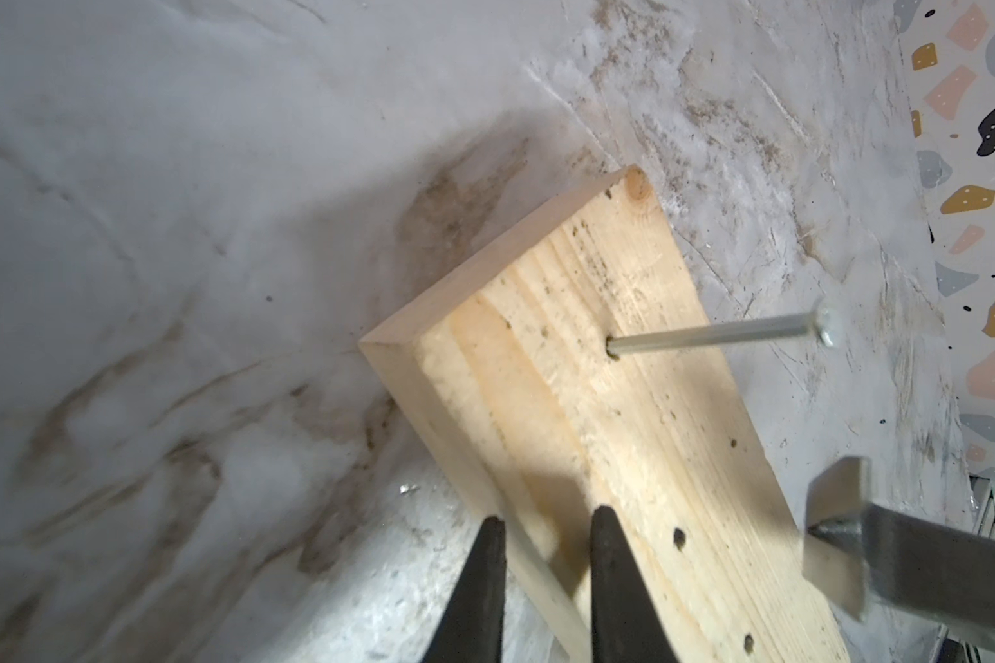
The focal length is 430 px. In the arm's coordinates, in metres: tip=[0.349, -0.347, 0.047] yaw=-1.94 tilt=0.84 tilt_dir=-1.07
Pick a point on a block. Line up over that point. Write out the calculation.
Block: at (558, 430)
Where the gripper would land: (532, 538)
Offset right in the picture ≈ 0.000 m
Offset up in the picture ≈ 0.022 m
Picture right, in the arm's axes = (cos(yaw), sin(yaw)) = (cos(-1.94), sin(-1.94)) = (-0.361, -0.933)
Picture up, in the arm's axes = (-sin(yaw), cos(yaw)) = (0.933, -0.361)
Move = offset right · picture right + offset up · picture up = 0.000 · (-0.361, -0.933) + 0.022 · (0.933, -0.361) = (0.021, -0.008) m
New position = tip + move = (0.349, -0.347) + (0.021, -0.008) = (0.370, -0.355) m
Distance to move = √(0.021² + (-0.008)²) = 0.022 m
Lined up before the move (within 0.02 m)? 0.022 ≥ 0.02, so no
